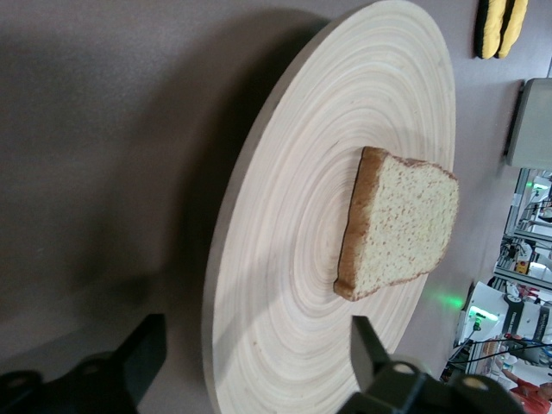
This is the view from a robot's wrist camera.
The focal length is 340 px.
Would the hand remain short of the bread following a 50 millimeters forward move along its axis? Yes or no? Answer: Yes
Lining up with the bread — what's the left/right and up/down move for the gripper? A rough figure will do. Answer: That's 111 millimeters right and 54 millimeters up.
